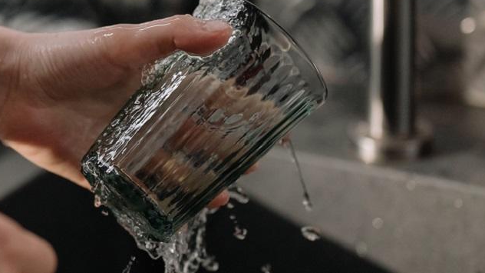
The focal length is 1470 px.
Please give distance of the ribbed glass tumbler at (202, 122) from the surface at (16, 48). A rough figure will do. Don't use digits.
one hundred twelve millimetres
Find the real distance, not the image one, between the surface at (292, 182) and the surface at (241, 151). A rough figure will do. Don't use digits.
one hundred eighty-nine millimetres
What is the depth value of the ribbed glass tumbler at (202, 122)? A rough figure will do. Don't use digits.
five hundred eighteen millimetres
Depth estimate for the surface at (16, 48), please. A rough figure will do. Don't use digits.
six hundred two millimetres
